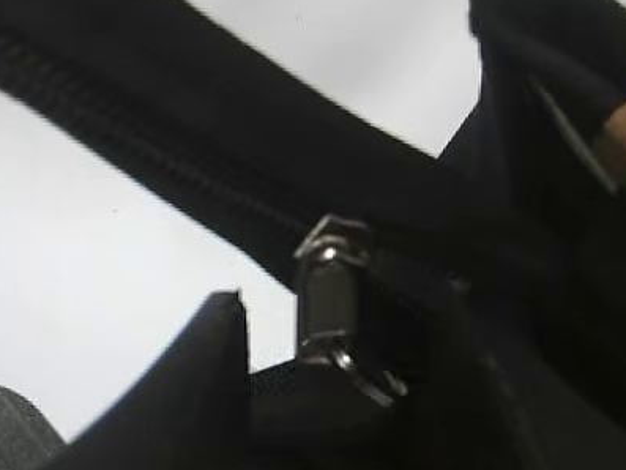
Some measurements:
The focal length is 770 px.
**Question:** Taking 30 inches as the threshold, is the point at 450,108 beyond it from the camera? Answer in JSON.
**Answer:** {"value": false}

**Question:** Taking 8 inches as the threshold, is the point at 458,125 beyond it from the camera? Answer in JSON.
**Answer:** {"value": true}

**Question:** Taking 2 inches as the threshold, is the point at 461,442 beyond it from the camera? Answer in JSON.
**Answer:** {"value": true}

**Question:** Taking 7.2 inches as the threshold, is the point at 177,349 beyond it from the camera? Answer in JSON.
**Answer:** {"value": false}

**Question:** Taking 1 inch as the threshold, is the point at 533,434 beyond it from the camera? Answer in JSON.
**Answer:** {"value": true}

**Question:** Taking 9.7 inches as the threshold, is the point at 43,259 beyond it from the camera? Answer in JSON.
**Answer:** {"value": true}

